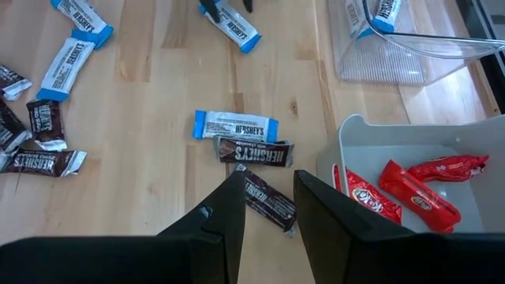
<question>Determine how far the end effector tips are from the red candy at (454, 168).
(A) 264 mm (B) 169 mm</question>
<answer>A</answer>
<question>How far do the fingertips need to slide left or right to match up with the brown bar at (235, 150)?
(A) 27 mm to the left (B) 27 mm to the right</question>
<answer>A</answer>
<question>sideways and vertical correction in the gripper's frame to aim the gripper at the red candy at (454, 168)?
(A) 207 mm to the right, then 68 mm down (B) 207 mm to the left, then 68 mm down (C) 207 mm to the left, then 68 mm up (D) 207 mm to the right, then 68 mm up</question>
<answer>A</answer>
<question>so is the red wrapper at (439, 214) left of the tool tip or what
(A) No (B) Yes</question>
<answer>A</answer>
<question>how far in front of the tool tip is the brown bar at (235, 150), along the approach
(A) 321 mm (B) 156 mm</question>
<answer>B</answer>
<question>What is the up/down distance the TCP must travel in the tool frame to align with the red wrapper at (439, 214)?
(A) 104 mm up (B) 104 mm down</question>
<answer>B</answer>
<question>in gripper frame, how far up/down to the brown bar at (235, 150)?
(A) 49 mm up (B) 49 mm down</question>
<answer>B</answer>
